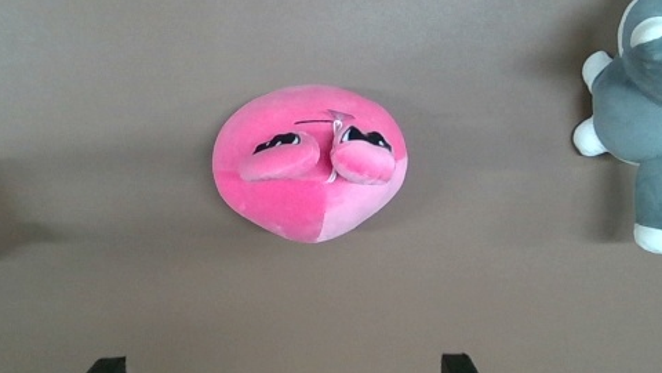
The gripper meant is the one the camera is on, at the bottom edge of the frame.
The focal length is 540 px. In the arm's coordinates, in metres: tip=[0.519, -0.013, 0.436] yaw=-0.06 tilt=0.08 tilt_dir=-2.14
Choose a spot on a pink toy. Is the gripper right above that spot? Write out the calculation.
Pink toy: at (309, 158)
Where the gripper would land: (316, 179)
Error right in the picture ≈ -0.003 m
Error up in the picture ≈ 0.023 m
Picture right, in the arm's axes = (cos(yaw), sin(yaw)) = (cos(-0.06), sin(-0.06)) = (0.998, -0.060)
Picture up, in the arm's axes = (-sin(yaw), cos(yaw)) = (0.060, 0.998)
Move = error right * picture right + error up * picture up = -0.003 * (0.998, -0.060) + 0.023 * (0.060, 0.998) = (-0.002, 0.023) m
New position = tip + move = (0.519, -0.013) + (-0.002, 0.023) = (0.517, 0.010) m
Length of the move = sqrt((-0.002)^2 + 0.023^2) = 0.023 m
Lined up (within 0.02 m)? 0.023 >= 0.02, so no
